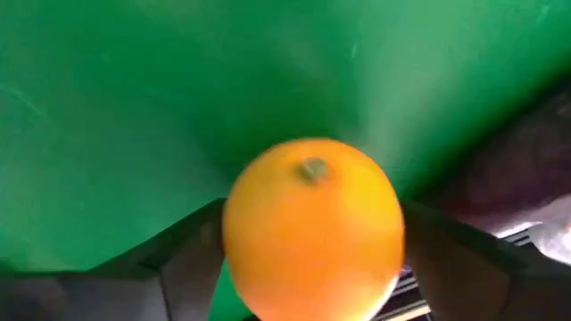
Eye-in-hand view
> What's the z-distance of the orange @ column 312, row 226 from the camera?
~3.0 in.
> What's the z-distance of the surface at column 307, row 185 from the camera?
~3.1 in.
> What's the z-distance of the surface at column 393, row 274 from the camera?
~3.3 in.
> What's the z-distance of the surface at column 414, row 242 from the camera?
~3.5 in.
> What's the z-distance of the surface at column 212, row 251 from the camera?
~3.4 in.
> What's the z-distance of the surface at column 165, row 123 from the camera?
~3.7 in.
